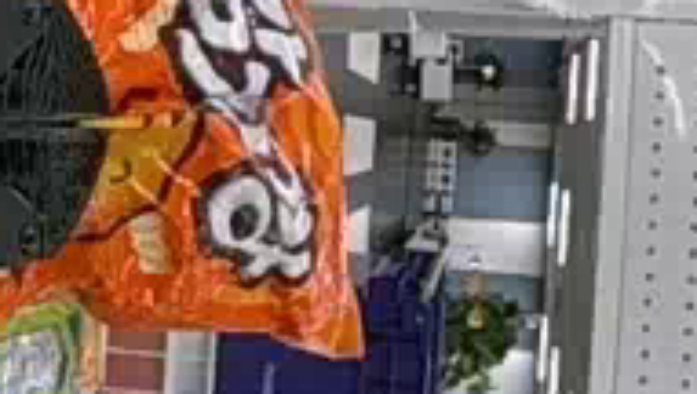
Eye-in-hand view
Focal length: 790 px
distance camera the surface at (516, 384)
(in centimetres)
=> approximately 803.3 cm
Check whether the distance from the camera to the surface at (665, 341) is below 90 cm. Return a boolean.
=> true
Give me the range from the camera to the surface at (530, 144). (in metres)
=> approximately 8.278 m
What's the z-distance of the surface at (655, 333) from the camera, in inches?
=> approximately 20.1 in
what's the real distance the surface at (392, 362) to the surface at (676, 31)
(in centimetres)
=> approximately 74.9 cm
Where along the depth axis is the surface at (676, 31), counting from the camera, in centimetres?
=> approximately 50.0 cm
